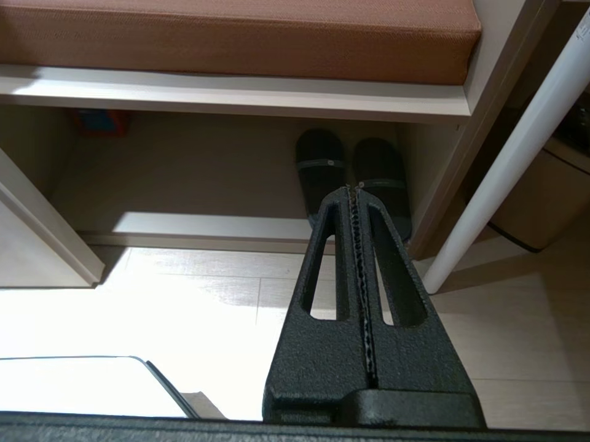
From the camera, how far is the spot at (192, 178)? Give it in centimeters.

91.3 centimeters or so.

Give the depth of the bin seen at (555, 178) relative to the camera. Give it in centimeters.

Roughly 72.8 centimeters from the viewpoint.

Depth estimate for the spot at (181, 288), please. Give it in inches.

That's 33.2 inches.

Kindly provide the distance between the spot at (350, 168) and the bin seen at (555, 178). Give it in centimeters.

My estimate is 41.5 centimeters.

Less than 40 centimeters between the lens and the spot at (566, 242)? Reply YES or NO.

NO

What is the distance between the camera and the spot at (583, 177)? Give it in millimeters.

Roughly 689 millimeters.

